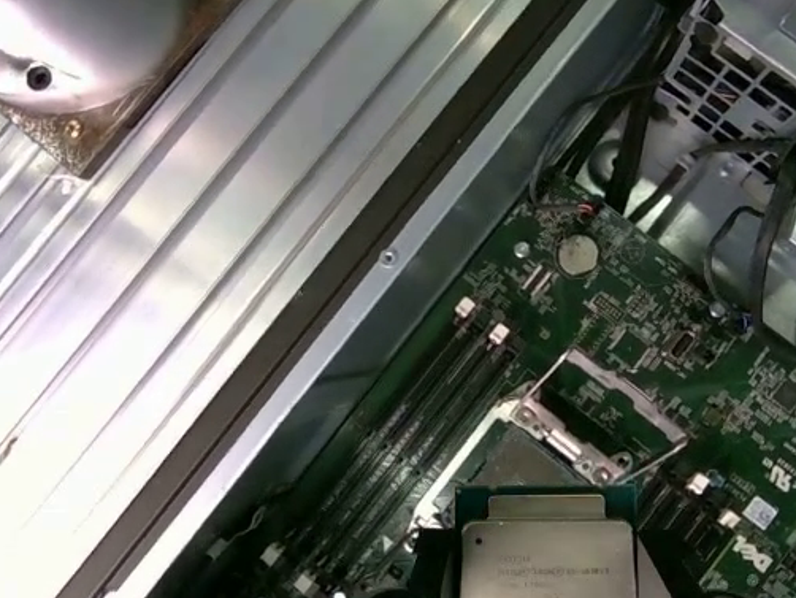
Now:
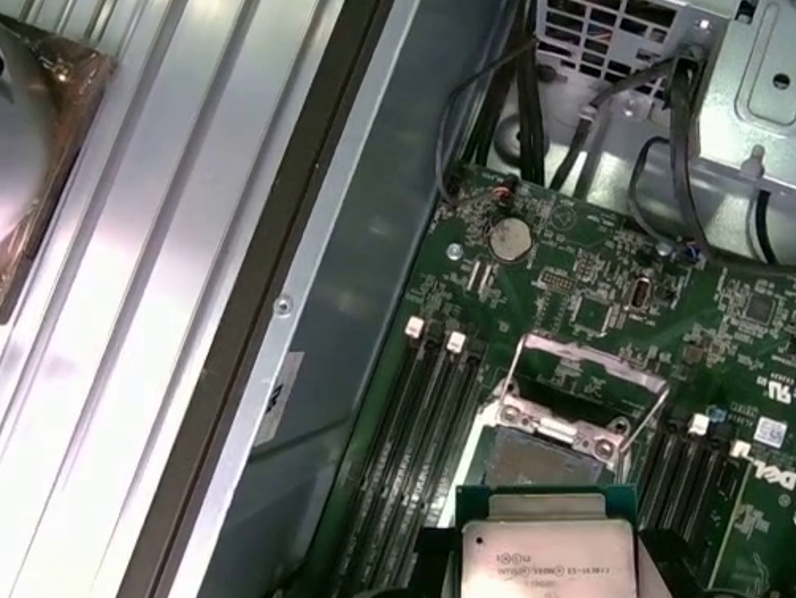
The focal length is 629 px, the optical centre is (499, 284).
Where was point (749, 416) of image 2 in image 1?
[745, 491]
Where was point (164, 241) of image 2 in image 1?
[253, 154]
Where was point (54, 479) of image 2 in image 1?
[86, 336]
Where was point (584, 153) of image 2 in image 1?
[669, 197]
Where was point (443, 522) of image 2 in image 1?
[432, 497]
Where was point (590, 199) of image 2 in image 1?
[662, 241]
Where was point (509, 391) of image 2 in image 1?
[533, 394]
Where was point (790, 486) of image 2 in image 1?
[762, 568]
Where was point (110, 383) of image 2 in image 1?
[164, 264]
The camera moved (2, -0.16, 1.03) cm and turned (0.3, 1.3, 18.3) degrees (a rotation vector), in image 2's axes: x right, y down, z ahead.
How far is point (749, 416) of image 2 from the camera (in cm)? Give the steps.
Match in image 1: (745, 491)
Lens distortion: small
Corrected for the turn = (745, 491) rotated by (-0.3, -1.3, -18.3) degrees = (782, 408)
Disparity in x = 782 - 749 = 33 px
Pixels from centre = 782 - 499 = 283 px
Depth = (focal length × move right - pixels from centre × move ahead) / disparity = (629 × 2 - 283 × 1.03) / 33 = (1258 - 291.49) / 33 = 966.51 / 33 = 29.3 cm
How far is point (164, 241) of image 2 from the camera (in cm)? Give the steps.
Match in image 1: (253, 154)
Lens distortion: small
Corrected for the turn = (253, 154) rotated by (-0.3, -1.3, -18.3) degrees = (209, 243)
Disparity in x = 209 - 164 = 45 px
Pixels from centre = 209 - 499 = -290 px
Depth = (focal length × move right - pixels from centre × move ahead) / disparity = (629 × 2 - (-290) × 1.03) / 45 = (1258 - (-298.7)) / 45 = 1556.7 / 45 = 34.6 cm
